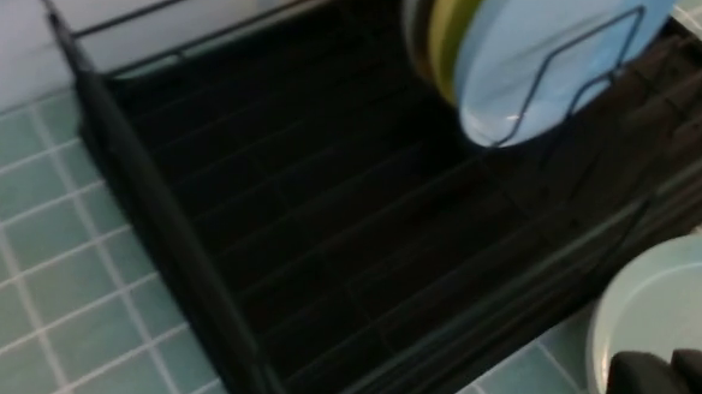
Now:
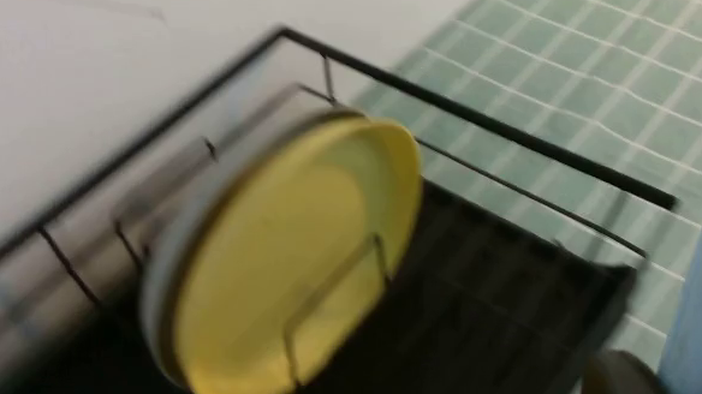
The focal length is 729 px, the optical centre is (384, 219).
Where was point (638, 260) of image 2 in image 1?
out of view
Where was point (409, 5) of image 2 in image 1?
out of view
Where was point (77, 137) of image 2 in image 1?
out of view
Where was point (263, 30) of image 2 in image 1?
out of view
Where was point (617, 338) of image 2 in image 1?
out of view
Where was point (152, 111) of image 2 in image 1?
out of view
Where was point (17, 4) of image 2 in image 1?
out of view
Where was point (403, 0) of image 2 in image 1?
out of view
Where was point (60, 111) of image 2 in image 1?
out of view
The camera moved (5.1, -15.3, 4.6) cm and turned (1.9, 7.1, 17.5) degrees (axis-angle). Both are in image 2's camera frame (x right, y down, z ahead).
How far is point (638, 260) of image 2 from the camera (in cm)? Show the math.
Match in image 1: out of view, so can't triangulate
Estimated depth: about 52.8 cm
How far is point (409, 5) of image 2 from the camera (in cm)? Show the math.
Match in image 1: out of view, so can't triangulate
Estimated depth: about 63.8 cm
